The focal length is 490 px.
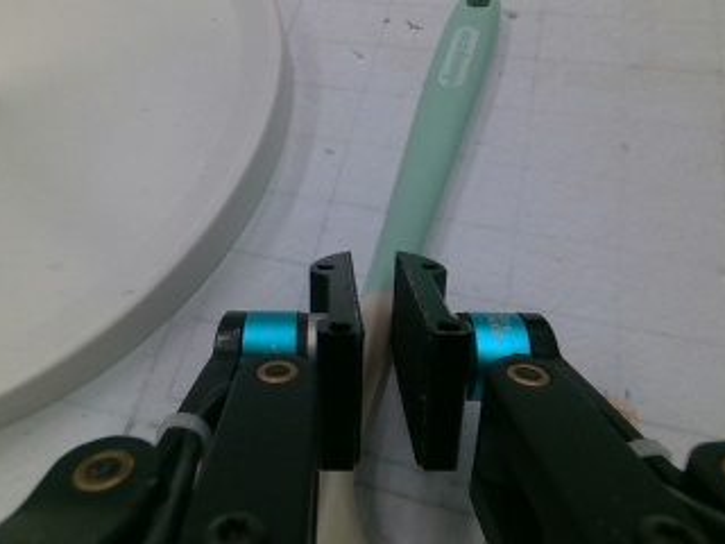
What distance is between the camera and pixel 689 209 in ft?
0.408

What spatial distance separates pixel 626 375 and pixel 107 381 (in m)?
0.117

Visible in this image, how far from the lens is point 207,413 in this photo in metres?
0.068

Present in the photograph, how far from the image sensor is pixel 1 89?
0.473 feet

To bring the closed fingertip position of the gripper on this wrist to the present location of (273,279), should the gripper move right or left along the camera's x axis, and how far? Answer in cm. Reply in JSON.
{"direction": "left", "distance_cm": 2.4}

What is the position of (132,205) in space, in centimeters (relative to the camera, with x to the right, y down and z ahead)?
(-5.9, -1.7, 12.2)

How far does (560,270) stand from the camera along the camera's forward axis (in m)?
0.119

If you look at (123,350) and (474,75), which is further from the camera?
(474,75)

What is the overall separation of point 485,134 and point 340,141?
0.040 meters

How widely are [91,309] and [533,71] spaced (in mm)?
136

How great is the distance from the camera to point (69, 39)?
15.3 cm

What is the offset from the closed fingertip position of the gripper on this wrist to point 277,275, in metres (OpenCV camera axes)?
(-0.023, -0.007, 0.009)

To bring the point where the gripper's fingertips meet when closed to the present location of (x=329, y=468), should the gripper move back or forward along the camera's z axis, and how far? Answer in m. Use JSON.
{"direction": "back", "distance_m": 0.030}

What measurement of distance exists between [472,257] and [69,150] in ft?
0.372

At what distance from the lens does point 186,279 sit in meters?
0.118

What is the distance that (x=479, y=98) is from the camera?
14.4 cm

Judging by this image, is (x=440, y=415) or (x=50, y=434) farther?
(x=50, y=434)

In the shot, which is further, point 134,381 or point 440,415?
point 134,381

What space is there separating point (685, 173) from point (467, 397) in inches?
3.62

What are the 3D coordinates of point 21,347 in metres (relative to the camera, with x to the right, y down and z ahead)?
(-0.077, 0.017, 0.105)

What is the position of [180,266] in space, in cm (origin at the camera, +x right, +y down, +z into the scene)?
(-4.3, -0.1, 11.4)

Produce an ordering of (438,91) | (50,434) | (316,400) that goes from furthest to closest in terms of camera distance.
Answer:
(438,91) > (50,434) > (316,400)

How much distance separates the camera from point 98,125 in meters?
0.135

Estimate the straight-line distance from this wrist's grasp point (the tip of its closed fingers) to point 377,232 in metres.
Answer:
0.022

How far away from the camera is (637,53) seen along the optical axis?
0.484ft

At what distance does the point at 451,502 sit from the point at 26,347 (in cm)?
9.8

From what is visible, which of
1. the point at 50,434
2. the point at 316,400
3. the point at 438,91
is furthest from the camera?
the point at 438,91
